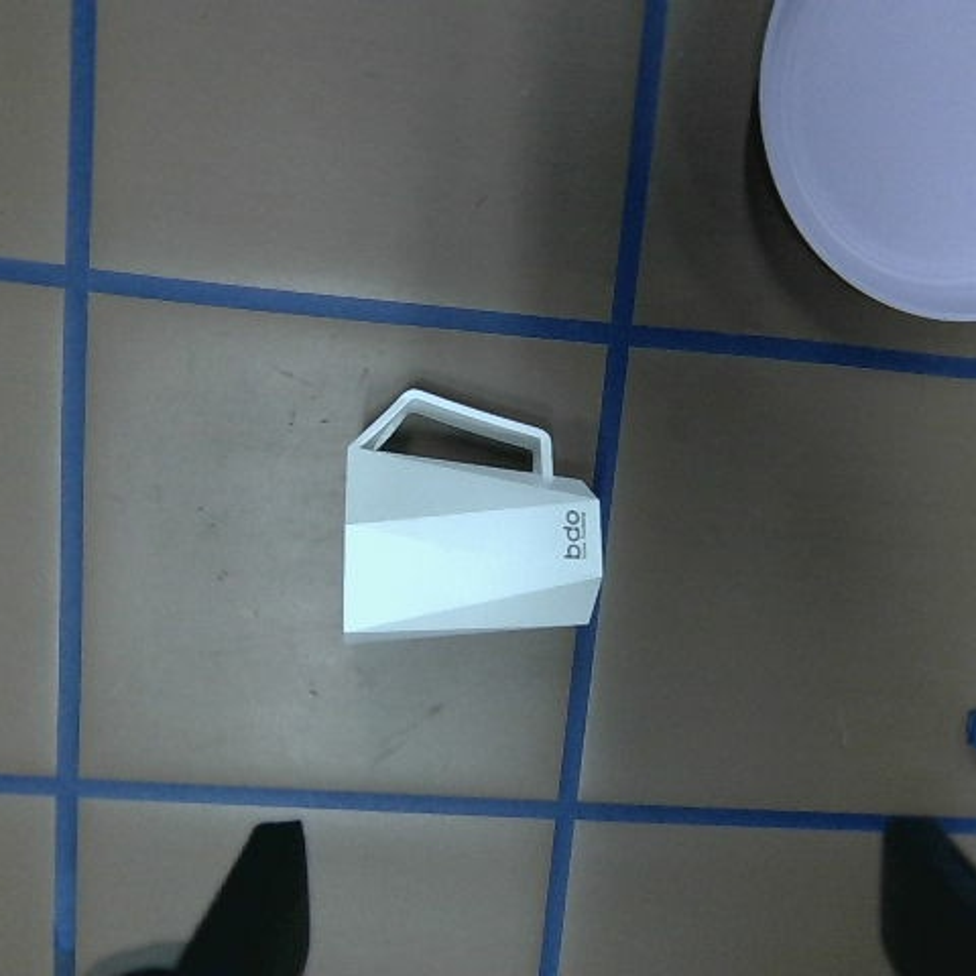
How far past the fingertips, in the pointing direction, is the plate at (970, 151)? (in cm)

approx. 29.0 centimeters

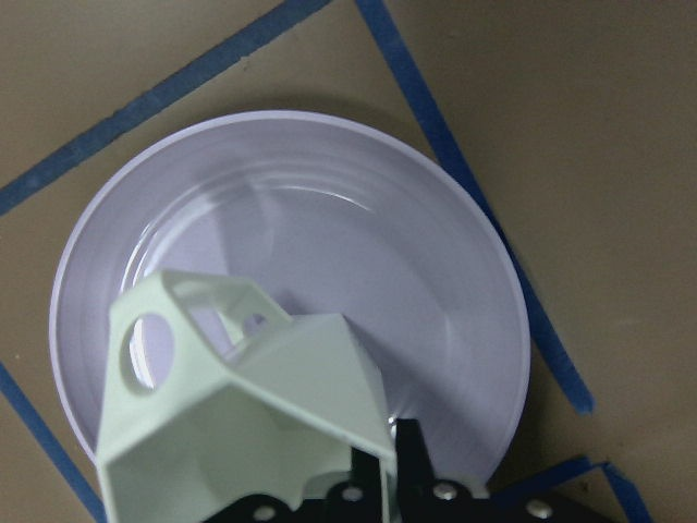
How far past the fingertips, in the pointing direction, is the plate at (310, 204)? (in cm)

approx. 6.3 centimeters

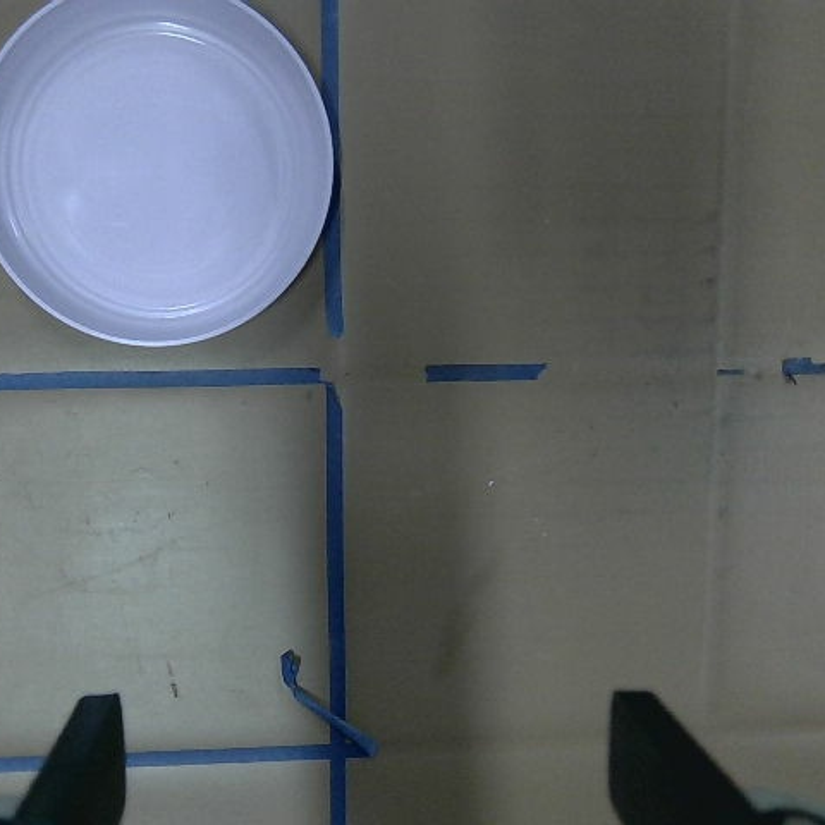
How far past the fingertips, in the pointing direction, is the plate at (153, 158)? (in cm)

approx. 31.8 centimeters

